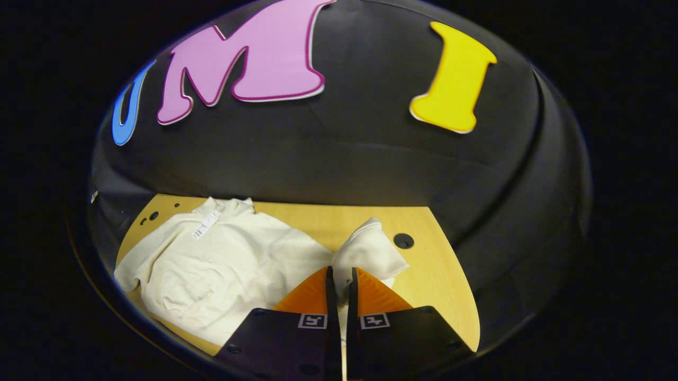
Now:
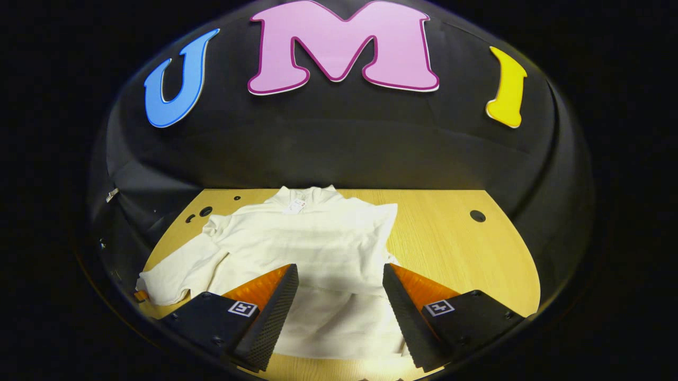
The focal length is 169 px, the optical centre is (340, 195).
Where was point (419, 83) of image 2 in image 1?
[296, 88]
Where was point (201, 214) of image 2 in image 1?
[150, 218]
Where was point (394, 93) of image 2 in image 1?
[267, 106]
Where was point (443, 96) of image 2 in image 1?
[333, 99]
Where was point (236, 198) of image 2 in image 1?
[176, 205]
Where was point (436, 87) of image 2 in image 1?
[320, 88]
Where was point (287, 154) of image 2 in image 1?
[200, 171]
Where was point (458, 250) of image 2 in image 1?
hidden
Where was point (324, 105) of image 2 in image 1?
[210, 128]
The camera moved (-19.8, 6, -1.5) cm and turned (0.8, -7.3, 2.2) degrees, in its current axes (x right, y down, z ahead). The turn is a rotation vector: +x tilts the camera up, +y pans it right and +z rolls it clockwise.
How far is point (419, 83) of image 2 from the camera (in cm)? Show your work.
Match in image 1: (296, 88)
Lens distortion: too large to triangulate
Estimated depth ≈ 22.8 cm
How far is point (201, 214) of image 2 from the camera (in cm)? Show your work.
Match in image 1: (150, 218)
Lens distortion: too large to triangulate
Estimated depth ≈ 44.1 cm
